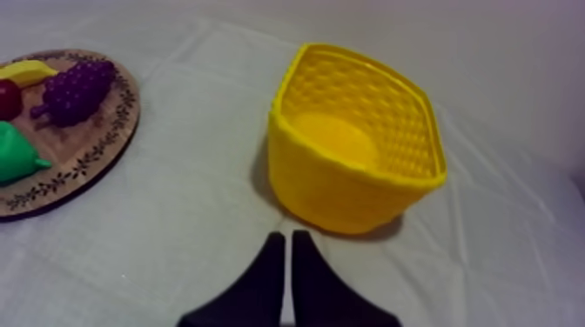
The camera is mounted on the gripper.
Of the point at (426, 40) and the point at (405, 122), the point at (426, 40) is higher.
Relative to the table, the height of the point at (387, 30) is 85 mm.
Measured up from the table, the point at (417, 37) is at 97 mm.
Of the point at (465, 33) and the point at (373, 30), the point at (373, 30) is lower.
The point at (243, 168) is 0 mm above the table.
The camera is 282 mm above the table.
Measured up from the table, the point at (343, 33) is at 47 mm.
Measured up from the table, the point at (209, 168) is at 0 mm.
